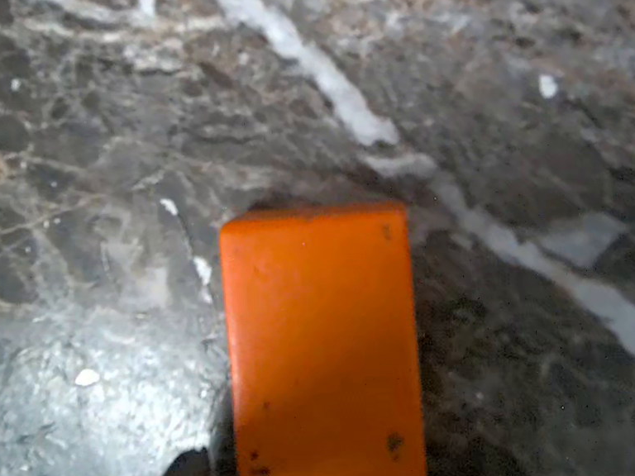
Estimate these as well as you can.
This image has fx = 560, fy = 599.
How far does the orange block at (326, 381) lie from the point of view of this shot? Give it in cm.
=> 8.8
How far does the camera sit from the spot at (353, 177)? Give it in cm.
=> 9.6
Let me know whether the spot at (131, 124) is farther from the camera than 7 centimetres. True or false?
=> True
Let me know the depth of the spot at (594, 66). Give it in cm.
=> 8.8
